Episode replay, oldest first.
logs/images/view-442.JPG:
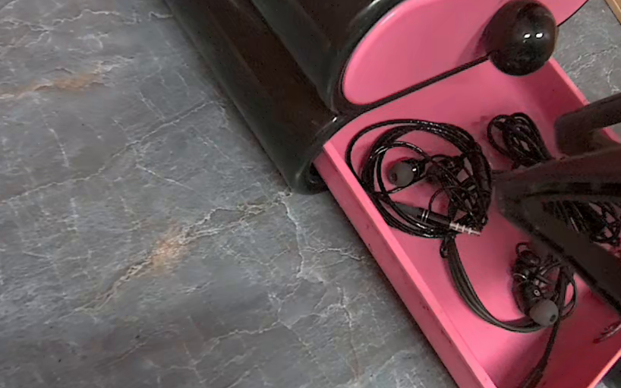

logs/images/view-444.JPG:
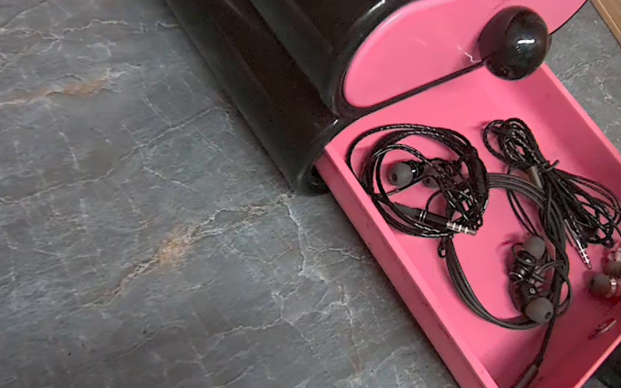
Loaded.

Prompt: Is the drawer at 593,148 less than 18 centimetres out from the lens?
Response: No

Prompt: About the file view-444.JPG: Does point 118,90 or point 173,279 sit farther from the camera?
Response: Ranking point 118,90 and point 173,279 by depth, the farther comes out as point 118,90.

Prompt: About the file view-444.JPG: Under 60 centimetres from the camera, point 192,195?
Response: Yes

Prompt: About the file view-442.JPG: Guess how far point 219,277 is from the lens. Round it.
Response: The camera is separated from point 219,277 by 24 centimetres.

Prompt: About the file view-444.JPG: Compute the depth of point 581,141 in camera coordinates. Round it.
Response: Point 581,141 is at a depth of 31 centimetres.

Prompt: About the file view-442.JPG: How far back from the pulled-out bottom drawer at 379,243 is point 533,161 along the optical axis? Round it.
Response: The offset in depth of point 533,161 relative to the pulled-out bottom drawer at 379,243 is 6 centimetres.

